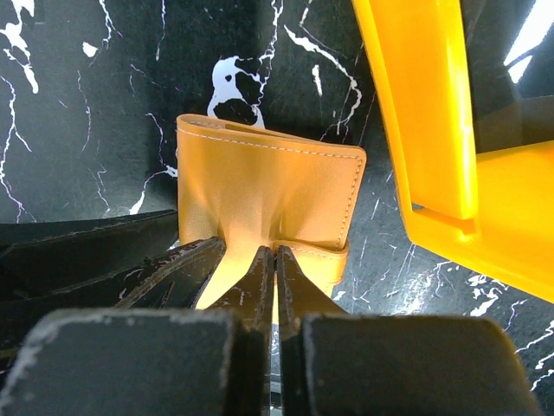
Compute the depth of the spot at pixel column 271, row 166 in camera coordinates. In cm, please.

That's 13.6 cm.

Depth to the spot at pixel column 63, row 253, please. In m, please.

Looks like 0.119 m.

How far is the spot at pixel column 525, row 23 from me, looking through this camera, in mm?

Roughly 109 mm from the viewpoint.

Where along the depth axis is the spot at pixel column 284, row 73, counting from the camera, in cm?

About 12.8 cm from the camera.

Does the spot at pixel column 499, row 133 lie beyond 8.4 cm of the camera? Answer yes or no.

Yes.

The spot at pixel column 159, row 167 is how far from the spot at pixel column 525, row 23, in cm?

Around 15.0 cm, point to point.

